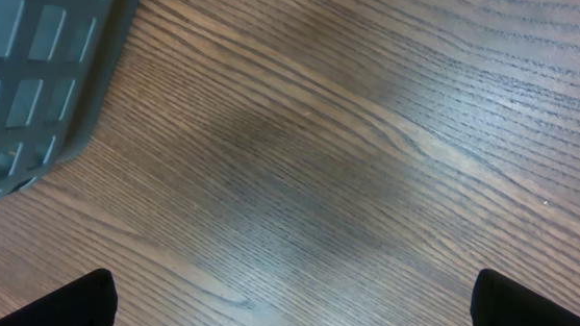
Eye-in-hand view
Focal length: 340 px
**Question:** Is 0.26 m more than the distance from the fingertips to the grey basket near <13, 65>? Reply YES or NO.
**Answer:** YES.

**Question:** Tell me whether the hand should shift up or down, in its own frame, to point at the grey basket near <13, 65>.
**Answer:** Up.

